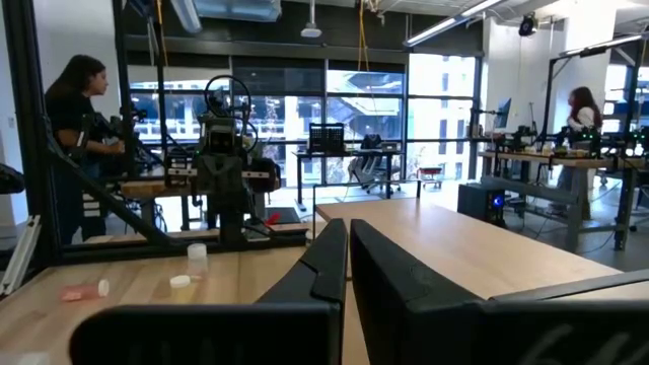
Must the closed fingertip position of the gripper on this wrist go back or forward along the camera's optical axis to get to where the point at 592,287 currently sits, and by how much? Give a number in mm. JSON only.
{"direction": "forward", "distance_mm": 150}

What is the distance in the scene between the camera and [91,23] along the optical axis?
329.9cm

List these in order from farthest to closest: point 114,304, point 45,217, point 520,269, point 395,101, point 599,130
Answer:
point 395,101, point 599,130, point 45,217, point 114,304, point 520,269

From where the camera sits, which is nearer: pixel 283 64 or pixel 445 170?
pixel 283 64

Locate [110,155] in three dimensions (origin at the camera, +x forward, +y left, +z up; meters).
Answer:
(1.792, 1.167, 0.130)

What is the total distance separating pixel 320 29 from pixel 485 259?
474.2cm

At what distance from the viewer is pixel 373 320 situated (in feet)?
0.268

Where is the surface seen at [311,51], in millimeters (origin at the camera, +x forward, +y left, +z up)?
(4551, 152, 1773)

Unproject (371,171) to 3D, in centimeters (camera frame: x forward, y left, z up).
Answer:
(491.1, -72.6, 11.2)

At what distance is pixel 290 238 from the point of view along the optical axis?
0.768 metres

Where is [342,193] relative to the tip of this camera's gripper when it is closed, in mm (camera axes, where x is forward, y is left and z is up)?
(4707, -272, -182)

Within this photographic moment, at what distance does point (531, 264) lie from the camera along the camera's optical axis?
30.7cm

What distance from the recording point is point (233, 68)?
14.479 ft

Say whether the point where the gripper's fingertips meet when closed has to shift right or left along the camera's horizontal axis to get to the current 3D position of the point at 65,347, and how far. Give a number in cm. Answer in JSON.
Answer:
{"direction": "left", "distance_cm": 33.3}

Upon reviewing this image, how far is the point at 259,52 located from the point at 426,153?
2.875 meters

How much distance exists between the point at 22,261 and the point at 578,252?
11.563 feet

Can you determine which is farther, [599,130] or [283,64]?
[283,64]

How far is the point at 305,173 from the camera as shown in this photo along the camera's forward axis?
4762 millimetres

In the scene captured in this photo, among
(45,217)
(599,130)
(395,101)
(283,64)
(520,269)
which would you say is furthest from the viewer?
(395,101)

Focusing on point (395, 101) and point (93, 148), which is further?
point (395, 101)

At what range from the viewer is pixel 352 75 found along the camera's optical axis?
15.649 feet

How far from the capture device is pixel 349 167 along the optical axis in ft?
15.870

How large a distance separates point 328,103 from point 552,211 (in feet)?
9.917

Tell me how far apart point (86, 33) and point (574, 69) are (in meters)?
5.118

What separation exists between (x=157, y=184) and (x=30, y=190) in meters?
1.019

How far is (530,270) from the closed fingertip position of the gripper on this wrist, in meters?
0.264

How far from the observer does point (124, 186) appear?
158.6 centimetres
